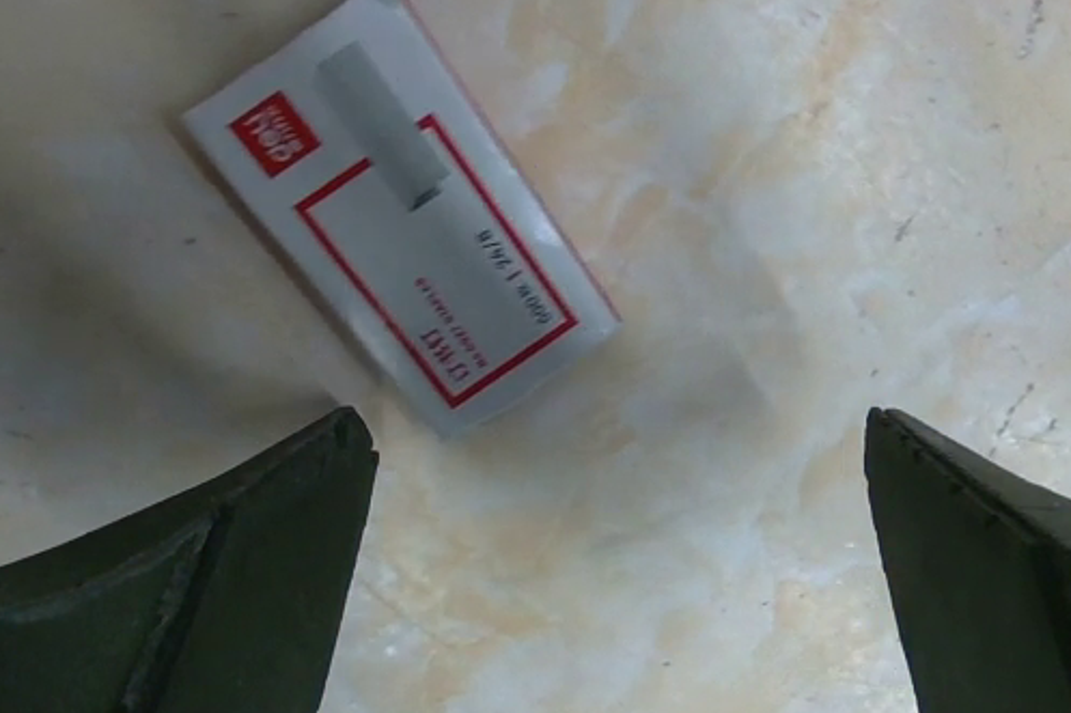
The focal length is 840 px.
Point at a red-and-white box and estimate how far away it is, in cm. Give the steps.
Pixel: (352, 141)
Endpoints: (286, 48), (523, 395)
Size in the image = sqrt((523 - 286)**2 + (395 - 48)**2) = 420 px
Real size ~ 6.7 cm
Distance from the camera = focal length * real size / size in the image = 840 * 6.7 / 420 = 13.4 cm
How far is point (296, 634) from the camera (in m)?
0.115
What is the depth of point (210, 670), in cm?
9.1
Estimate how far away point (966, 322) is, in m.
0.179
